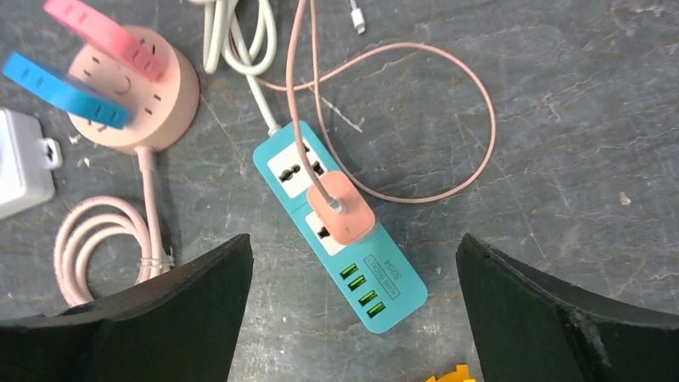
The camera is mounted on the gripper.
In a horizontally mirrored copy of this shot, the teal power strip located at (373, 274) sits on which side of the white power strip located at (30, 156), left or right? left
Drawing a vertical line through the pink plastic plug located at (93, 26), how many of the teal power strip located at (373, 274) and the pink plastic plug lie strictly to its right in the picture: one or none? one
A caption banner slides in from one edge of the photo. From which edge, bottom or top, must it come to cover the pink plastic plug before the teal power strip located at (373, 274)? top
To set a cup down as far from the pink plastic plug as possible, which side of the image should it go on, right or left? right
